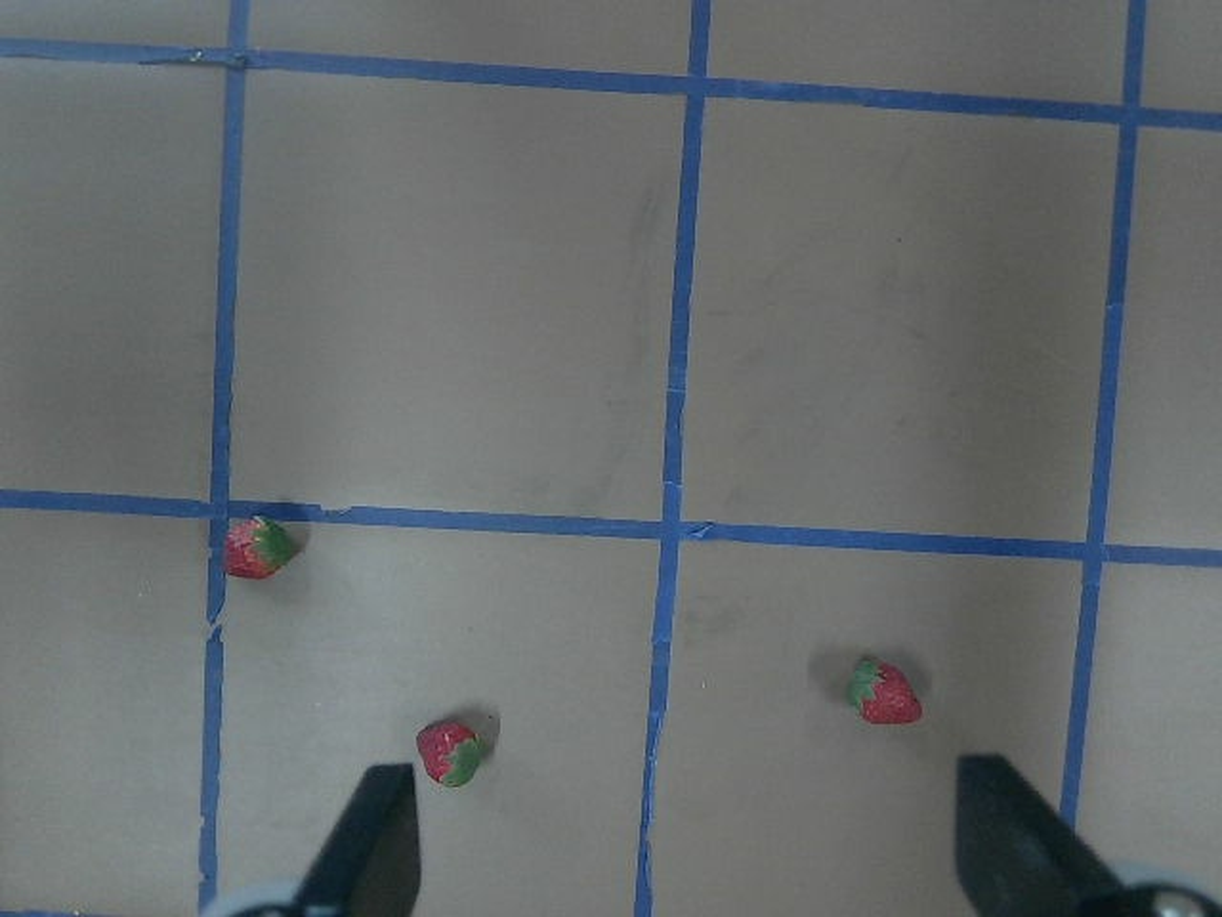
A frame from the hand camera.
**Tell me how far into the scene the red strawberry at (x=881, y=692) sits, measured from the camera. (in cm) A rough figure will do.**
46 centimeters

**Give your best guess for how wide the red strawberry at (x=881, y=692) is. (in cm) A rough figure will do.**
3 centimeters

